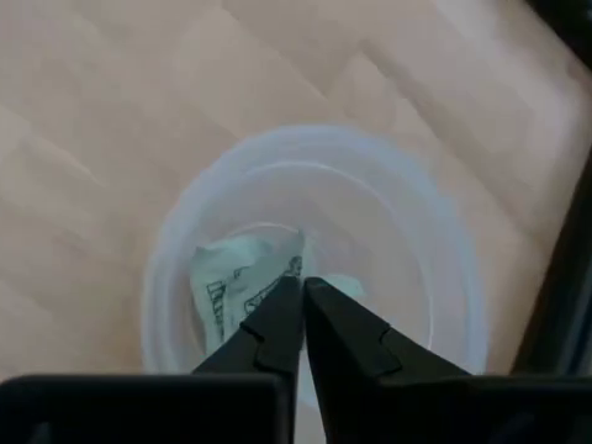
how far behind the surface at (115, 305), depth-wise, is the surface at (487, 201) (metres)?
0.100 metres
Let me check the distance from the surface at (487, 201) to the surface at (33, 238). (in metres)
0.230 metres
What's the spatial distance between the surface at (472, 149) and the surface at (24, 353) (metres)?
0.242 metres
From where this photo was taken, how far away is the surface at (77, 312) (metres)?
0.133 metres
Looking at this photo, would you say the surface at (52, 342) is nearer to the camera than the surface at (472, 149)?
Yes
